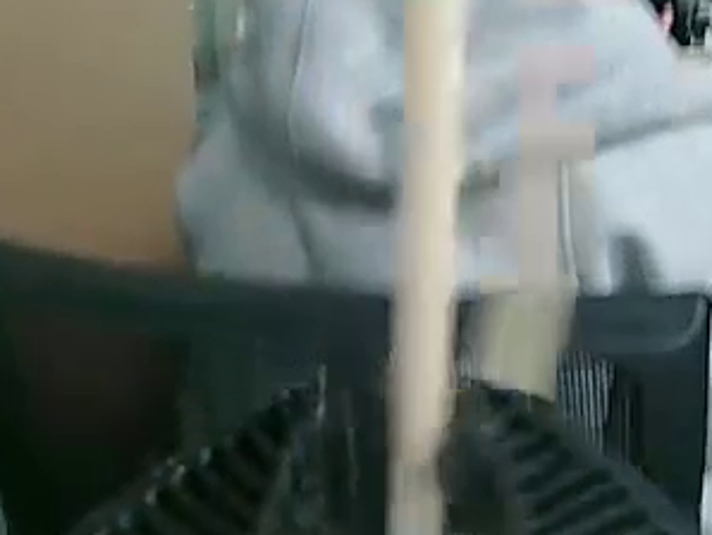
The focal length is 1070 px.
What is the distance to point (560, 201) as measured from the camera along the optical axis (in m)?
0.632

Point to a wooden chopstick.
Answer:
(426,335)

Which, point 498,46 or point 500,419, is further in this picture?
point 498,46

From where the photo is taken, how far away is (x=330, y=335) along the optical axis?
0.434 meters

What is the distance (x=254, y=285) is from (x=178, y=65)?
3.085 ft

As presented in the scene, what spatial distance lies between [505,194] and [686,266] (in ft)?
0.375

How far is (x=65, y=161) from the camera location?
119.8 cm

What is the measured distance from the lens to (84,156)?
4.014 ft

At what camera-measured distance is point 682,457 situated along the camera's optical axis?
17.94 inches

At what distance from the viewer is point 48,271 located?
1.595ft

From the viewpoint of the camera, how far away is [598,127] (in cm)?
64.0

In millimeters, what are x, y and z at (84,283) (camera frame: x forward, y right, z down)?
(474, -116, 7)

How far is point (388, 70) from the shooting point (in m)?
0.678

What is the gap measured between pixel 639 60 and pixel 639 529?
59.6 cm

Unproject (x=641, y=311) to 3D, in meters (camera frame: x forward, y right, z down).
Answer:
(0.415, 0.112, 0.017)

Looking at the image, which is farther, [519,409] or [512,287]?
[512,287]

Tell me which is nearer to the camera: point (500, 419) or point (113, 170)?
point (500, 419)

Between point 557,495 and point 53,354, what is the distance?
489 mm
